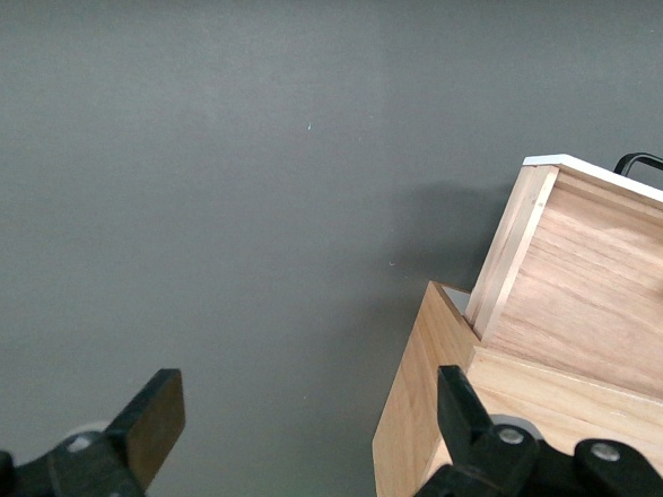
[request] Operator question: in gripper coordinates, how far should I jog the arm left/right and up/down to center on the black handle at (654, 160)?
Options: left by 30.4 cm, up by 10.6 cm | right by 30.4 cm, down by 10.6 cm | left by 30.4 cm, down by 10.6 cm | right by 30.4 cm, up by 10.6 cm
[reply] right by 30.4 cm, up by 10.6 cm
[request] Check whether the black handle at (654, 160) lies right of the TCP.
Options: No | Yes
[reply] Yes
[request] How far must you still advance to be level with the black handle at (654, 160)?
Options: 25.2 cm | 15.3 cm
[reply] 25.2 cm
